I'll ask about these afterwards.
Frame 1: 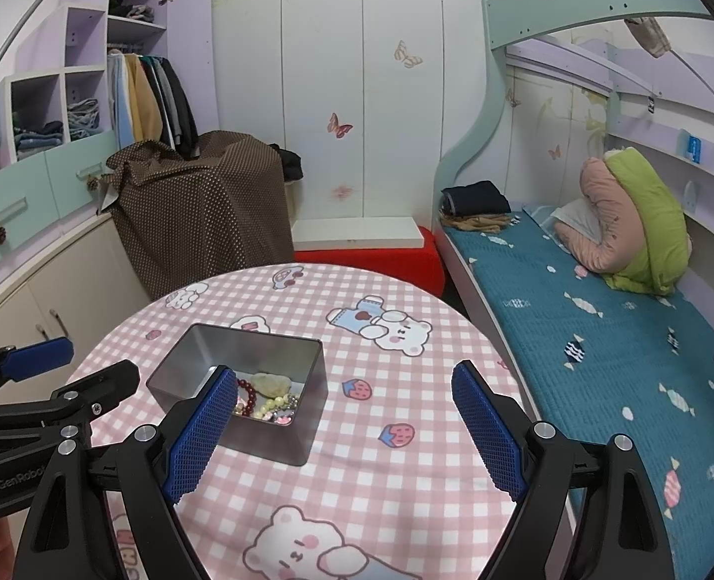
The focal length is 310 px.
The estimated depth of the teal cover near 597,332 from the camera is 752 millimeters.
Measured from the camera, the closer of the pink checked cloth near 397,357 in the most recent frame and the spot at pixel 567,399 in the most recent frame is the pink checked cloth near 397,357 in the most recent frame.
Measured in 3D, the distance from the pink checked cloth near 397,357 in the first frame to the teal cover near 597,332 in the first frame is 826 millimeters.
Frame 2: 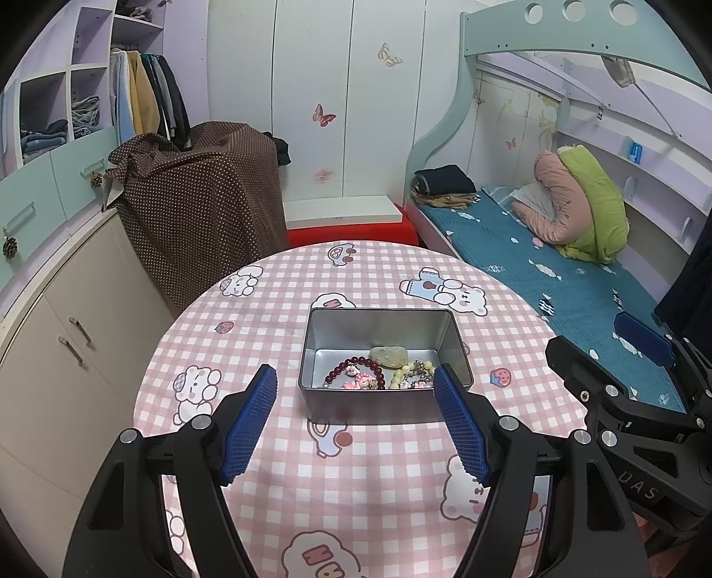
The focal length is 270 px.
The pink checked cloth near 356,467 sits 215 millimeters from the camera.
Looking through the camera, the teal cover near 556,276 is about 965 millimeters away.
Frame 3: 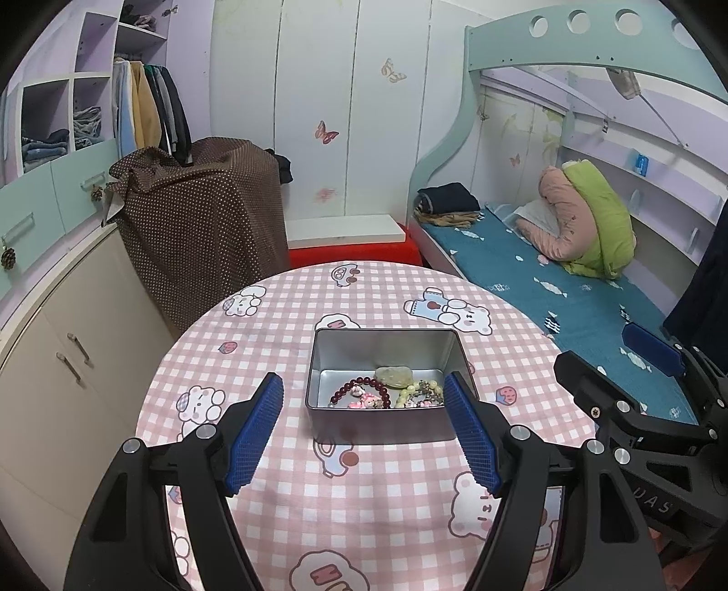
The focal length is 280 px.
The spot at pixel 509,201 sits 1699 millimeters from the camera.
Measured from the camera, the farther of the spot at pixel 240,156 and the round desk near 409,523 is the spot at pixel 240,156.
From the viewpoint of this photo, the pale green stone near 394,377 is 304 millimeters away.
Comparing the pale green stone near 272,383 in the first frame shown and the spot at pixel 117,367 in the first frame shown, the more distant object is the pale green stone near 272,383 in the first frame shown.
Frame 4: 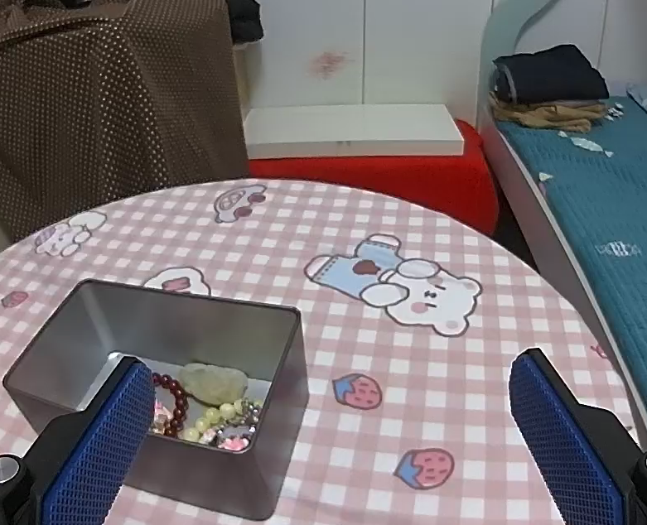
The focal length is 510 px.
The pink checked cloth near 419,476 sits 258 millimeters from the camera.
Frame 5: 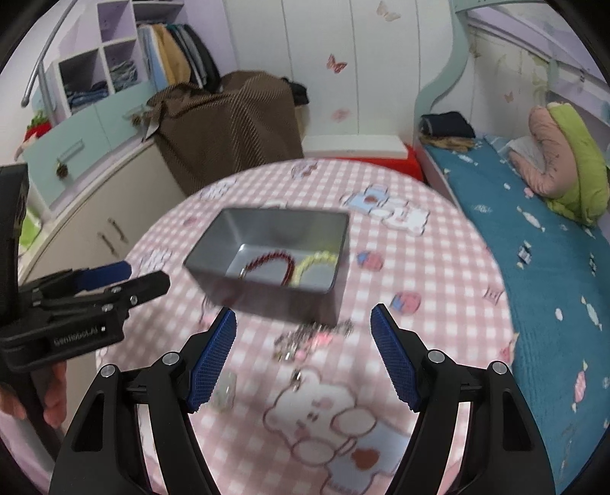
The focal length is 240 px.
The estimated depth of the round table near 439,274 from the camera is 234 millimeters.
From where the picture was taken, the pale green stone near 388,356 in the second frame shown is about 300 millimeters away.
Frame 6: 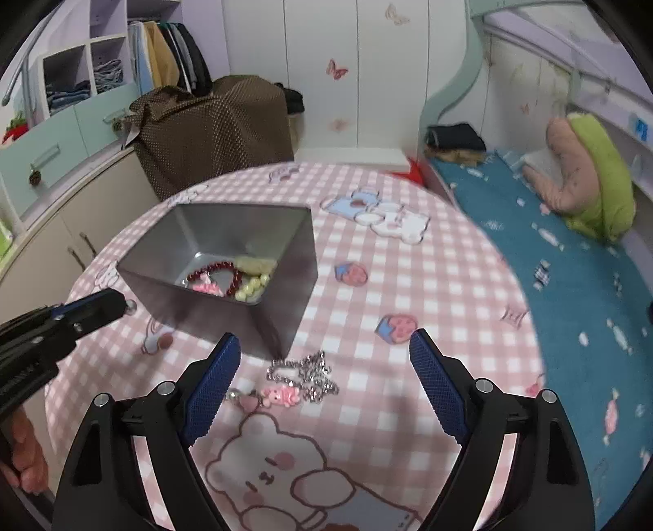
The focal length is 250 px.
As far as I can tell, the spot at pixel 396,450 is 119 millimeters from the camera.
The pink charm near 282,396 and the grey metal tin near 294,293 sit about 70 millimeters from each other.
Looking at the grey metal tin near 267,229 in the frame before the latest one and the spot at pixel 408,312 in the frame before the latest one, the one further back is the grey metal tin near 267,229 in the frame before the latest one.
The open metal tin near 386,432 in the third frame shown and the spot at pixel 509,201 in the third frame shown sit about 1962 millimeters from each other.
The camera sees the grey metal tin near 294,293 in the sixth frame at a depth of 170 millimeters.
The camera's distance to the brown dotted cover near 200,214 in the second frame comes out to 729 millimeters.
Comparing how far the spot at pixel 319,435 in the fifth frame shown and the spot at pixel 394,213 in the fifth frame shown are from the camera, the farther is the spot at pixel 394,213 in the fifth frame shown.
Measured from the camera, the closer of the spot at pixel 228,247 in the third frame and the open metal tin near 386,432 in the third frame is the open metal tin near 386,432 in the third frame.
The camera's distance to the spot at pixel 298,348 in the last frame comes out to 178 millimeters.
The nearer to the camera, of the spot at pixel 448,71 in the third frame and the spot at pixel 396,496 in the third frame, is the spot at pixel 396,496 in the third frame.
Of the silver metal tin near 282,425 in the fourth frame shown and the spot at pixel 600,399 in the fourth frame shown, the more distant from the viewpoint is the spot at pixel 600,399 in the fourth frame shown.
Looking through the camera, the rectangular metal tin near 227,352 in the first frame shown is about 302 millimeters away.
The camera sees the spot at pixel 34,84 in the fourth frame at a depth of 824 millimeters.
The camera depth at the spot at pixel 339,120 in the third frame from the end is 1514 millimeters.
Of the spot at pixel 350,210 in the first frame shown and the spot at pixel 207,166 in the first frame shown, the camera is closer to the spot at pixel 207,166 in the first frame shown.
